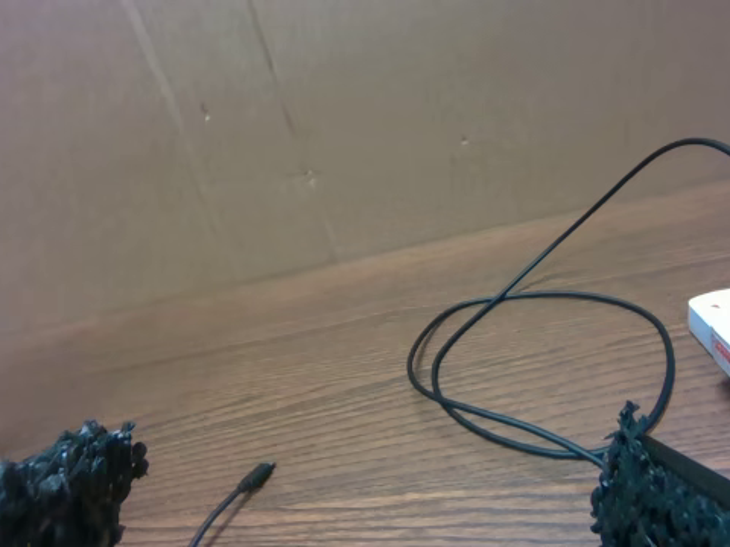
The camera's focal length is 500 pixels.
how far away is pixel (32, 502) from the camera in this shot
Close to 69 mm.
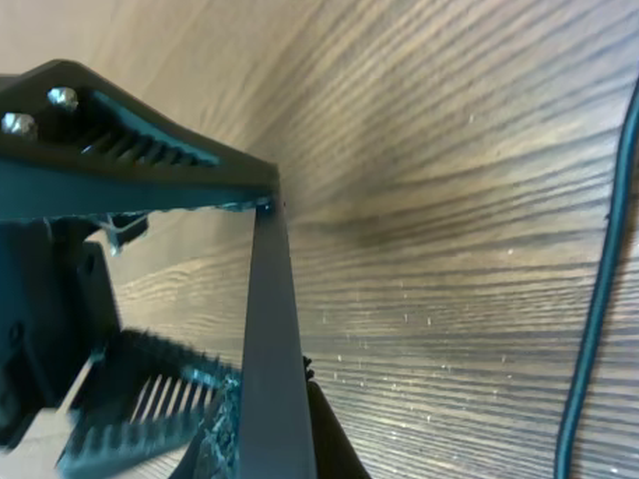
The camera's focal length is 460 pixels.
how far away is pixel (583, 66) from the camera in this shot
Close to 158 mm.
